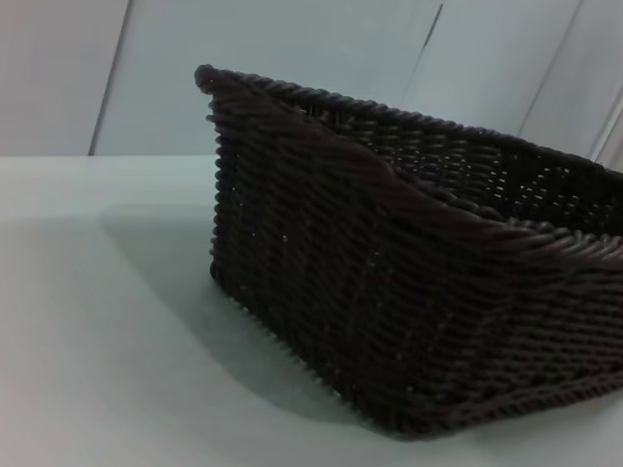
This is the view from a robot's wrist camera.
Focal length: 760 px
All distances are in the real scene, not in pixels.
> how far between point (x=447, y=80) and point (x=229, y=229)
54.0 cm
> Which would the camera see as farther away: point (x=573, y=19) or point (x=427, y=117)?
Point (x=573, y=19) is further.
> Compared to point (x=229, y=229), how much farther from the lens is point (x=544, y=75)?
Estimated 68.8 cm.
